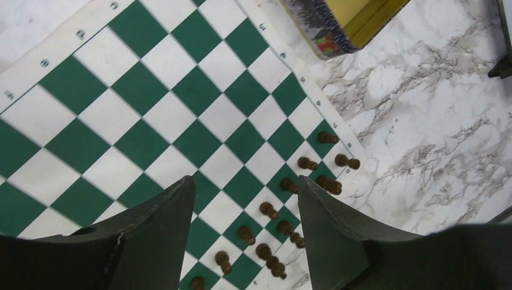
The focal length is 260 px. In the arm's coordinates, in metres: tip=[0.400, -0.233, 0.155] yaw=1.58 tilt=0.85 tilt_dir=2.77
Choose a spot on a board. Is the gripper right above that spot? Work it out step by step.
Board: at (157, 95)
Where the gripper would land: (200, 154)
Error right in the picture ≈ -0.040 m
Error up in the picture ≈ 0.059 m
Picture right, in the arm's axes = (cos(yaw), sin(yaw)) = (cos(1.58), sin(1.58)) = (-0.009, 1.000)
Picture up, in the arm's axes = (-sin(yaw), cos(yaw)) = (-1.000, -0.009)
Move = error right × picture right + error up × picture up = -0.040 × (-0.009, 1.000) + 0.059 × (-1.000, -0.009) = (-0.059, -0.041) m
Target = tip + move = (0.400, -0.233) + (-0.059, -0.041) = (0.341, -0.274) m
Length of the move = √((-0.059)² + (-0.041)²) = 0.072 m
Lined up (within 0.02 m)? 0.072 ≥ 0.02, so no
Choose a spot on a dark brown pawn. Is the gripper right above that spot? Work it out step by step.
Dark brown pawn: at (342, 160)
Where the gripper would land: (200, 154)
Error right in the picture ≈ 0.178 m
Error up in the picture ≈ -0.017 m
Picture right, in the arm's axes = (cos(yaw), sin(yaw)) = (cos(1.58), sin(1.58)) = (-0.009, 1.000)
Picture up, in the arm's axes = (-sin(yaw), cos(yaw)) = (-1.000, -0.009)
Move = error right × picture right + error up × picture up = 0.178 × (-0.009, 1.000) + (-0.017) × (-1.000, -0.009) = (0.015, 0.178) m
Target = tip + move = (0.400, -0.233) + (0.015, 0.178) = (0.415, -0.055) m
Length of the move = √(0.015² + 0.178²) = 0.179 m
Lined up (within 0.02 m)? 0.179 ≥ 0.02, so no
